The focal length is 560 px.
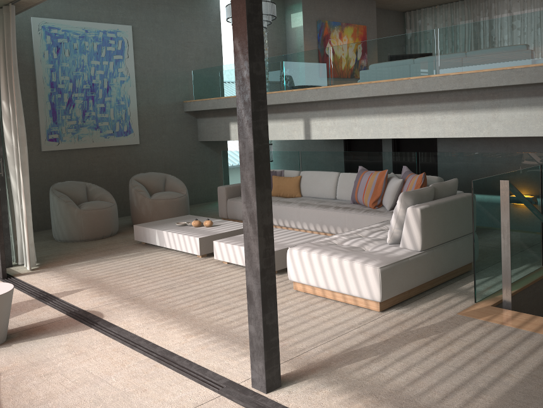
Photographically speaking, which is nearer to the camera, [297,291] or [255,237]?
[255,237]

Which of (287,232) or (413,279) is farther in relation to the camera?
(287,232)

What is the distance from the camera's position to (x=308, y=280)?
15.9 feet

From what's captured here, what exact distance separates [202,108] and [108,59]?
5.98 ft

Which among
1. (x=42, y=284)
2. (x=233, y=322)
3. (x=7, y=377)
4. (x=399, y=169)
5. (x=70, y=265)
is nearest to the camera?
(x=7, y=377)

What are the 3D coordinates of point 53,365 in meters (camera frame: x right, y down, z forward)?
(-1.45, 1.07, 3.78)

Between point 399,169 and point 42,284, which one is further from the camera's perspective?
point 399,169

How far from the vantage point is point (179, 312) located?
4.65 meters

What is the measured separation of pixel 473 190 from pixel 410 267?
0.79m

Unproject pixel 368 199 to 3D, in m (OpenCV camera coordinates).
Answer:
(1.18, -0.06, 6.83)

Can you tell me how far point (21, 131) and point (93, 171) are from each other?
3.11m

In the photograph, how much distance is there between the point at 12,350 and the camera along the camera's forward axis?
13.3 ft

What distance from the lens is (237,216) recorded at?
818cm

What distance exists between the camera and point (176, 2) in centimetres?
1002

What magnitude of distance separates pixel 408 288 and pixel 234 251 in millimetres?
1985

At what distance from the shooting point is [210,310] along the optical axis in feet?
15.3

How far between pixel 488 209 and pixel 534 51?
2398 mm

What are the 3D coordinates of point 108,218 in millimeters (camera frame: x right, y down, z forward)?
(-2297, 203, 7840)

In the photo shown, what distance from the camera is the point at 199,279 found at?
559 cm

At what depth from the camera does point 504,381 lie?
3.25 metres

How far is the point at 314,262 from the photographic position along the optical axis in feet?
15.7

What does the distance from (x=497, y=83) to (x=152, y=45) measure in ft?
19.9

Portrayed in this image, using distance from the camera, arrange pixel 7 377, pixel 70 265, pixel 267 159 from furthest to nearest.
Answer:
pixel 70 265 > pixel 7 377 > pixel 267 159
